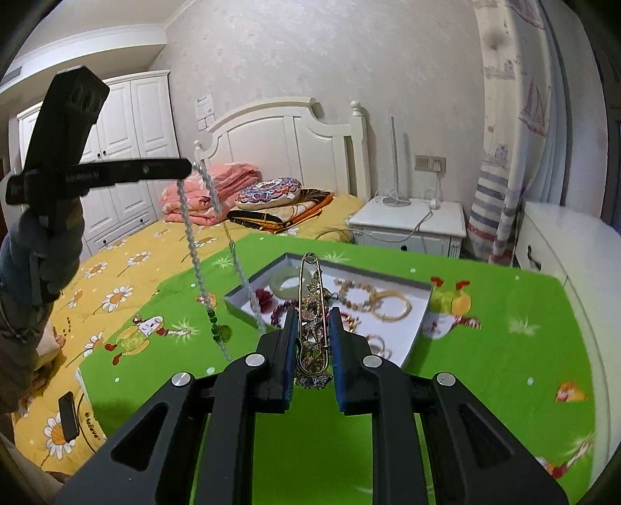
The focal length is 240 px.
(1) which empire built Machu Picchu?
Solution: The Inca Empire built Machu Picchu in the 15th century.
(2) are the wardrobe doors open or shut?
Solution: The wardrobe doors are shut.
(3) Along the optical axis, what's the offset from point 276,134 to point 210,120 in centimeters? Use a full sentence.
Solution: The depth offset of point 210,120 relative to point 276,134 is 26.9 cm.
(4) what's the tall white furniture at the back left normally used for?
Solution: It's a wardrobe, used for storing clothes.
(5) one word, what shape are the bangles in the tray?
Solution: Round
